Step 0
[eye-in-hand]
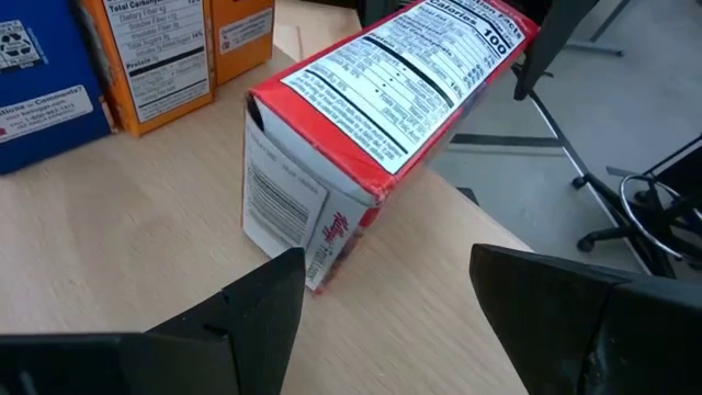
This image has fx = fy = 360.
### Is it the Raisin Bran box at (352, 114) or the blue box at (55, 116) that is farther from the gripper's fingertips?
The blue box.

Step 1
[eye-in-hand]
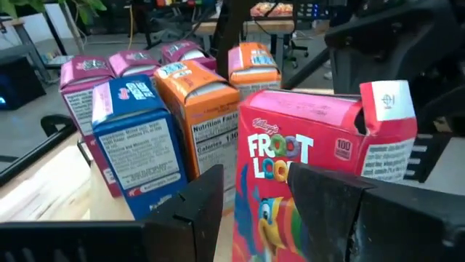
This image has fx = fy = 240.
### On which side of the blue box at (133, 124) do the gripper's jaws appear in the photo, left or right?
Right.

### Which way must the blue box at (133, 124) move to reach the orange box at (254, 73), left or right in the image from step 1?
Right.

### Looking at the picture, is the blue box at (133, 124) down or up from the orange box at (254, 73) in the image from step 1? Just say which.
Down.

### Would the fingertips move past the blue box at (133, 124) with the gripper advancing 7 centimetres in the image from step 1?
Yes.

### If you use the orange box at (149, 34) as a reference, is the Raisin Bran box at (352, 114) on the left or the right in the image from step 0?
Right.

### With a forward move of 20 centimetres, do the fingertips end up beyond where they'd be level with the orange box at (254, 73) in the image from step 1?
Yes.

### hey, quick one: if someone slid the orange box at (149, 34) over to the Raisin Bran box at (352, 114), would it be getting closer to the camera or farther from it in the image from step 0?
Closer.

